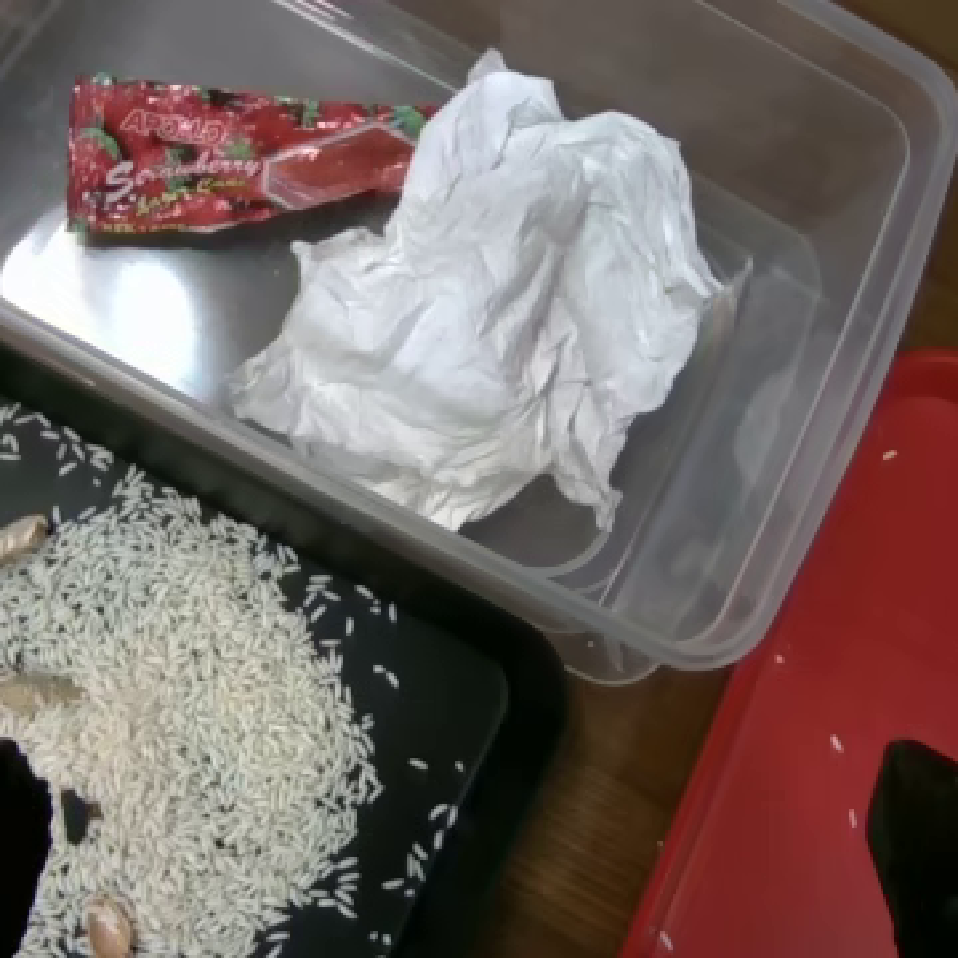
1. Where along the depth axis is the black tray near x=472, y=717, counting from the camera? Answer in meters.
The distance from the camera to the black tray near x=472, y=717 is 0.286 m.
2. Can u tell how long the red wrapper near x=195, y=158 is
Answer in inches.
Based on the photo, the length of the red wrapper near x=195, y=158 is estimated at 4.5 in.
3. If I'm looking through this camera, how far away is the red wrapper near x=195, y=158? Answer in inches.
The range from the camera to the red wrapper near x=195, y=158 is 11.9 in.
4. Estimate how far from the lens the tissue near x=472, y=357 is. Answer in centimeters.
The camera is separated from the tissue near x=472, y=357 by 26.6 cm.
